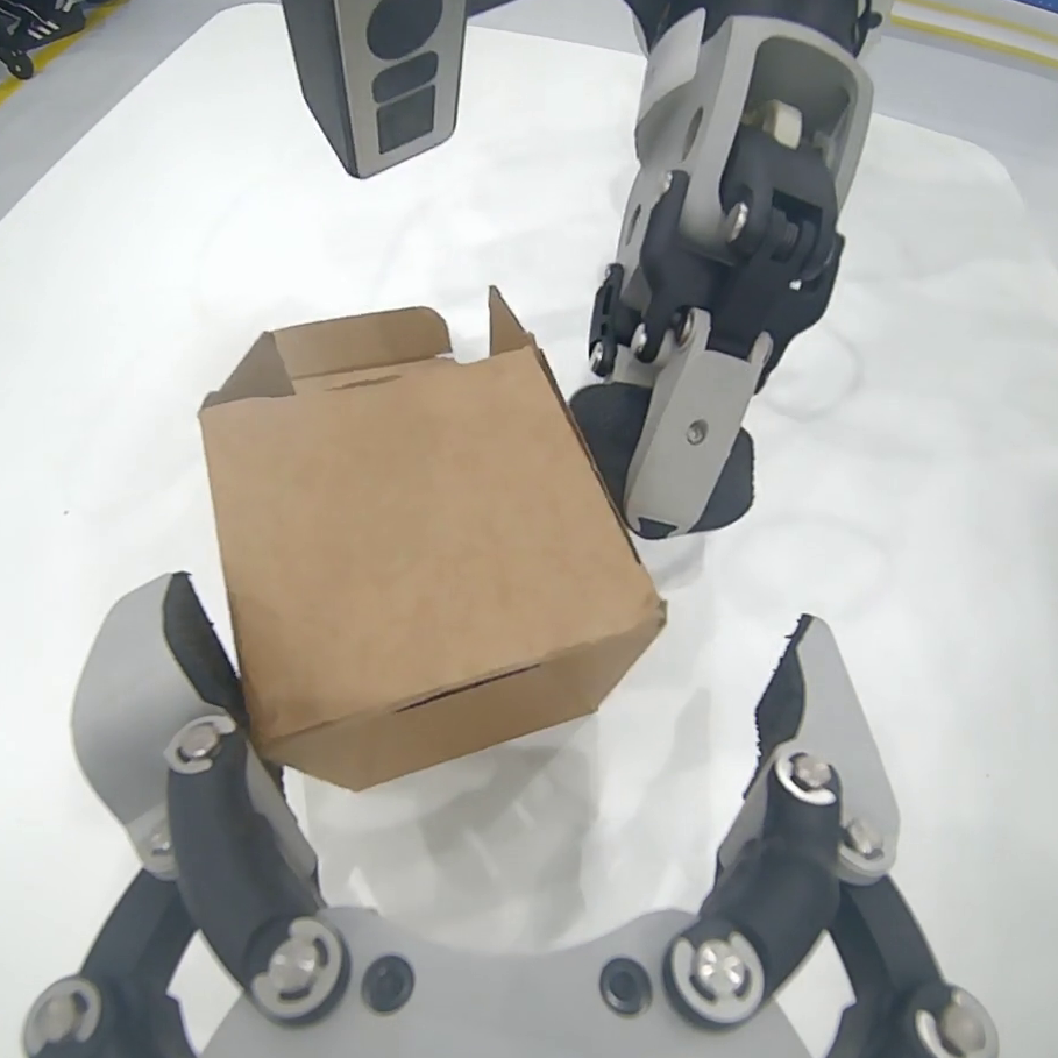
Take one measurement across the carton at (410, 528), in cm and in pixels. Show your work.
Actual size ≈ 7.6 cm
Endpoints: (226, 591), (594, 467)
Apparent size = √((594 - 226)² + (591 - 467)²) = 388 px
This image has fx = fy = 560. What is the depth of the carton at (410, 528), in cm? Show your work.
Depth = focal length · actual size / apparent size = 560 · 7.6 / 388 = 11.0 cm
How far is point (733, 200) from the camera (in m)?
0.11
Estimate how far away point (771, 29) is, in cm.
11.0
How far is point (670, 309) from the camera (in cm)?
12.8
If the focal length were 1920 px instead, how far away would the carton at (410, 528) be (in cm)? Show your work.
Depth = focal length · actual size / apparent size = 1920 · 7.6 / 388 = 37.6 cm
